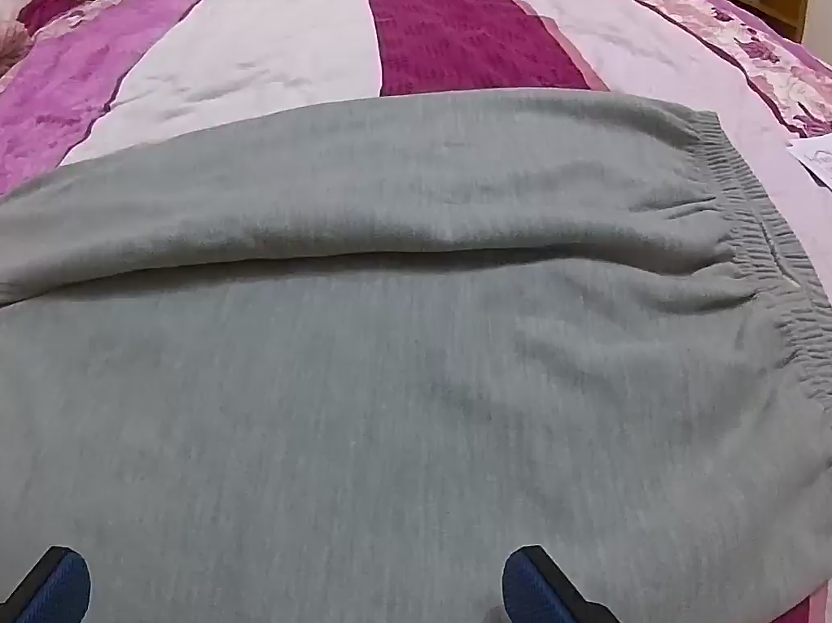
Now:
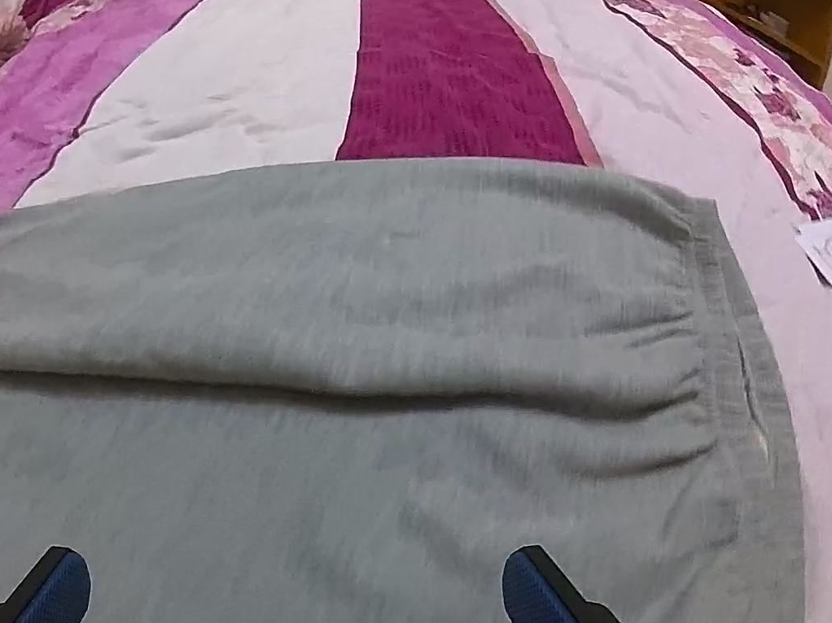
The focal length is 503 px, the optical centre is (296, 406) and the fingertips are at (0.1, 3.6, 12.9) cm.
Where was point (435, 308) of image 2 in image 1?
[501, 191]
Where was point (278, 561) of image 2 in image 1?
[407, 398]
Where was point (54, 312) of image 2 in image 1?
[130, 222]
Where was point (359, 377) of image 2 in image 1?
[456, 236]
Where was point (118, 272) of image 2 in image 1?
[186, 195]
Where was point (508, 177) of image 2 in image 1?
[537, 102]
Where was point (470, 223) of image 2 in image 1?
[512, 134]
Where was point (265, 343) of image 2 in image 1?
[365, 216]
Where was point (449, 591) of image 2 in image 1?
[575, 403]
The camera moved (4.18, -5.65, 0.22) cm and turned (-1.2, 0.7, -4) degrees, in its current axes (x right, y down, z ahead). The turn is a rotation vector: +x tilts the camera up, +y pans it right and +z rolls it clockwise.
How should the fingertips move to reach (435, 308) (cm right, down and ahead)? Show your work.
Match in image 1: (501, 191)
Lens distortion: too large to triangulate
Depth ≈ 20.2 cm
Right of the camera ≈ 5.8 cm
Down from the camera ≈ -4.1 cm
Offset = (right, down, depth) − fingertips = (5.8, -4.1, 20.2) − (0.1, 3.6, 12.9) = (5.7, -7.7, 7.3) cm
Would the fingertips close on that exact spot? no
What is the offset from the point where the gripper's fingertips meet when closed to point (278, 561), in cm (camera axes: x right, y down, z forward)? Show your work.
Match in image 1: (407, 398)
Lens distortion: small
With the camera's turn undone = (407, 398) rotated by (1.2, -0.7, 4) degrees = (401, 395)
Parallax in y = 395 − 561 = -166 px
Pixels from centre = 395 − 406 = -11 px
Depth = (focal length × move down − pixels from centre × move ahead) / parallax = (503 × (-5.65) − (-11) × 0.22) / (-166) = (-2841.95 − (-2.42)) / (-166) = -2839.53 / (-166) = 17.1 cm
Right of the camera ≈ -0.6 cm
Down from the camera ≈ 5.5 cm
Offset = (right, down, depth) − fingertips = (-0.6, 5.5, 17.1) − (0.1, 3.6, 12.9) = (-0.7, 1.9, 4.2) cm
Would the fingertips close on that exact spot? no
